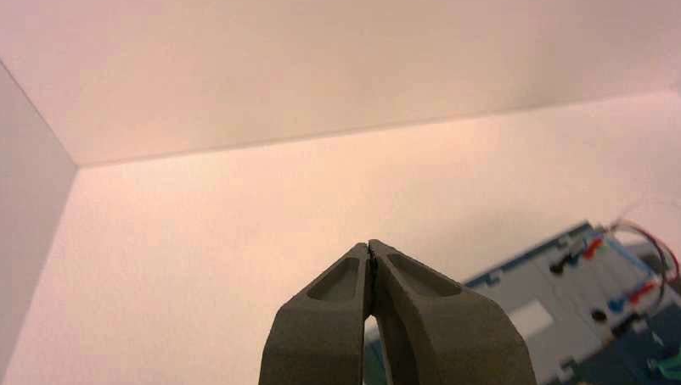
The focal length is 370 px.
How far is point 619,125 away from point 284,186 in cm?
62.1

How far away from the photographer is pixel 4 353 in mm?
407

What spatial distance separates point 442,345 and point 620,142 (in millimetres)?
750

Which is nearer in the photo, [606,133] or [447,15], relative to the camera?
[447,15]

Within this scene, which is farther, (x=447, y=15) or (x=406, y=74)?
(x=406, y=74)

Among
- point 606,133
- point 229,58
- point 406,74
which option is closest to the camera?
point 229,58

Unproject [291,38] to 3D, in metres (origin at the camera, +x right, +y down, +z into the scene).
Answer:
(-0.068, -0.216, 0.514)

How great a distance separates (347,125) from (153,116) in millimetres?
310

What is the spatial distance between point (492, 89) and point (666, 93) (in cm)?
39.8

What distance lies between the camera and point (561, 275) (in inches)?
15.10

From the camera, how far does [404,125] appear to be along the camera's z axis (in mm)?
667

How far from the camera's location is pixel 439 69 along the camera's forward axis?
597 millimetres

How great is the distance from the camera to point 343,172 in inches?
23.26

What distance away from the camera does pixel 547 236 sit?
516 mm

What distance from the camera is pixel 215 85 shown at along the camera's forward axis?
0.54 metres

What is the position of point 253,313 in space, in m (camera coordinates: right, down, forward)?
(-0.105, 0.147, 0.445)

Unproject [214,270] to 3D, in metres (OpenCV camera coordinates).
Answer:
(-0.164, 0.102, 0.480)

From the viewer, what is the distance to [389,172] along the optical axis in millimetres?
591

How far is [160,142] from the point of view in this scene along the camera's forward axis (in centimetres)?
59.5

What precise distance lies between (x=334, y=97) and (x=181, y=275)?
0.35 metres

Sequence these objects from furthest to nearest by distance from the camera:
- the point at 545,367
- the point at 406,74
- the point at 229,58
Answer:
the point at 406,74 > the point at 229,58 > the point at 545,367

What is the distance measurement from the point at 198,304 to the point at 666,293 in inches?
20.22

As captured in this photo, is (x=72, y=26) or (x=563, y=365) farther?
(x=72, y=26)
